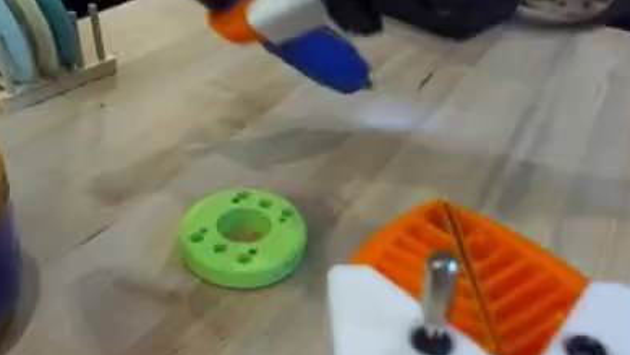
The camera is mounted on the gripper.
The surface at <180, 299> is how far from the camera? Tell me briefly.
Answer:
Around 373 mm.
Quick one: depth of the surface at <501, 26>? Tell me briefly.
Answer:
About 833 mm from the camera.
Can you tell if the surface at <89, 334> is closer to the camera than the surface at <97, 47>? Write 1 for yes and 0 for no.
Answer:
1
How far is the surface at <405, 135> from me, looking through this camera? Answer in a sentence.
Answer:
The depth is 568 mm.
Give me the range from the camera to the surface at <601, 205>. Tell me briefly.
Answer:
About 501 mm.
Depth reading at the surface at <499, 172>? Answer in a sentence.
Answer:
It's roughly 528 mm from the lens.
